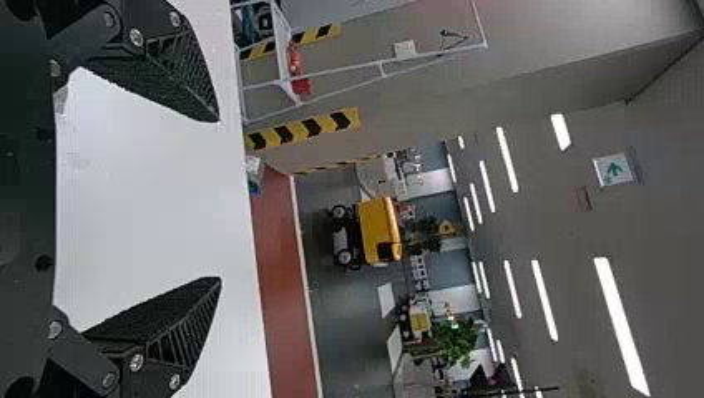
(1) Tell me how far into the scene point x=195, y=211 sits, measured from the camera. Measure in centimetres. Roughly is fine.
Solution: 45
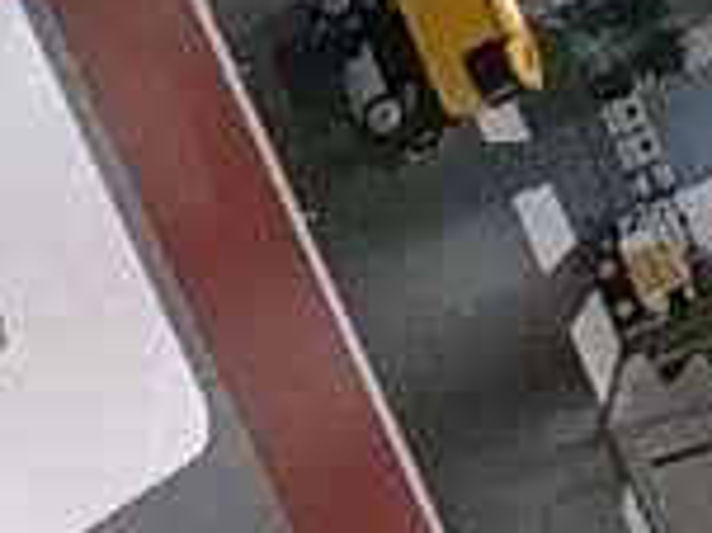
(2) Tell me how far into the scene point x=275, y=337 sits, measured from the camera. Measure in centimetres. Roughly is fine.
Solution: 282
